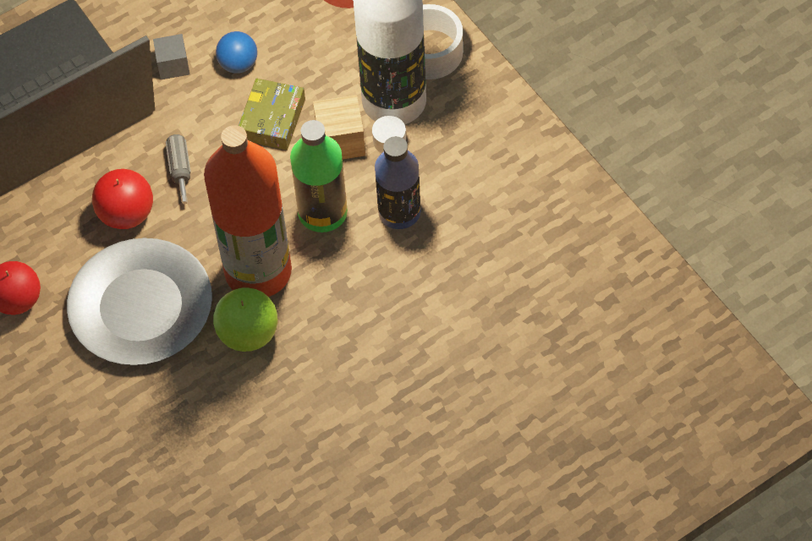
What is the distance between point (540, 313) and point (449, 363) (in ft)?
0.45

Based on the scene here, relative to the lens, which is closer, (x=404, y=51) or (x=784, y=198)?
(x=404, y=51)

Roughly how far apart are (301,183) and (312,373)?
24.0cm

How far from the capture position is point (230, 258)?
103.01 inches

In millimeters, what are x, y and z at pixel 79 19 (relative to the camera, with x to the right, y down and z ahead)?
(-456, -350, 2910)

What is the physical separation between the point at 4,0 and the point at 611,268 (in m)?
1.63

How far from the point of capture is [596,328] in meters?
2.65

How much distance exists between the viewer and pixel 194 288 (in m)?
2.69

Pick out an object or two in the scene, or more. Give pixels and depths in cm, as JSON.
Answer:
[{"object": "plate", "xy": [139, 301], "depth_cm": 268.9}]

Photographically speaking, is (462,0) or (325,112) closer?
(325,112)

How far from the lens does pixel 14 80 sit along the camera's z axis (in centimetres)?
286.1

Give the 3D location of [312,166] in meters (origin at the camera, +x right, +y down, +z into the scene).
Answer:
(-0.117, -0.131, 2.614)

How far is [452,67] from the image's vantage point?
9.361ft

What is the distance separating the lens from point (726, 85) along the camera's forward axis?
12.250 feet

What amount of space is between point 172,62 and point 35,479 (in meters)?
0.62

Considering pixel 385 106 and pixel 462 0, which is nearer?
pixel 385 106

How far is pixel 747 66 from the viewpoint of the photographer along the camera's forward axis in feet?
12.31

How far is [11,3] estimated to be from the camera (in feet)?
12.71
